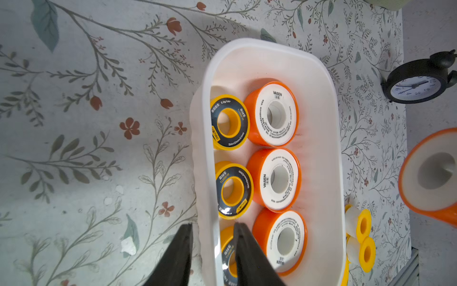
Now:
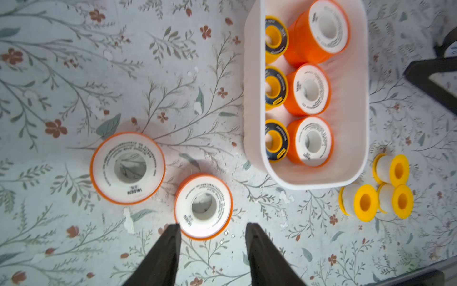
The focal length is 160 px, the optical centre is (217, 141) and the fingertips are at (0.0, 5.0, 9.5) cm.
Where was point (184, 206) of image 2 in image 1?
out of view
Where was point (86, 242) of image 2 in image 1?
out of view
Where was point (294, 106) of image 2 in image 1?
[262, 204]
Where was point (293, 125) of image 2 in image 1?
[262, 225]
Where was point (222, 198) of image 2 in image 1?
out of view
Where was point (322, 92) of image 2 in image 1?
[291, 176]
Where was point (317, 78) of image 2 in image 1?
[286, 162]
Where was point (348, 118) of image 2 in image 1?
[322, 205]
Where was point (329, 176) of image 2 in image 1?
[306, 281]
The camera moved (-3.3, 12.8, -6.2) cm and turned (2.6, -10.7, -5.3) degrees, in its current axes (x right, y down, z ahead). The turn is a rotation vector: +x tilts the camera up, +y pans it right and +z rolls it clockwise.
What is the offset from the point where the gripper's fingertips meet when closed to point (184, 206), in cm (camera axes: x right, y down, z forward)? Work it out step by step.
In image 1: out of view, so can't triangulate
Depth ~ 18.1 cm
Right of the camera ~ -3.8 cm
Down from the camera ~ 6.8 cm
Offset = (right, down, depth) - fingertips = (-3.8, 6.8, 18.1) - (0.0, 5.0, 9.5) = (-3.8, 1.8, 8.6) cm
Between the fingers? no
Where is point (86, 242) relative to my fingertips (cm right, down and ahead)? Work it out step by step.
In image 1: out of view, so can't triangulate
Depth ~ 17.4 cm
Right of the camera ~ -14.2 cm
Down from the camera ~ 10.3 cm
Offset = (right, down, depth) - fingertips = (-14.2, 10.3, 17.4) - (0.0, 5.0, 9.5) = (-14.2, 5.3, 7.9) cm
Between the fingers? no
